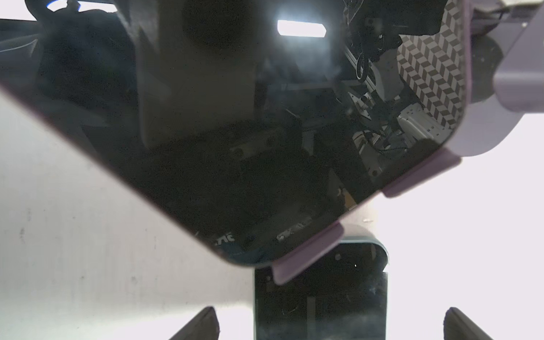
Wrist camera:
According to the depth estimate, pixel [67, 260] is 145 millimeters from the camera.
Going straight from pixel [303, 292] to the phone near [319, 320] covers 18 millimeters.
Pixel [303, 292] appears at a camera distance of 135 millimeters.
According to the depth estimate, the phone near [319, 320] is 134 millimeters from the camera.
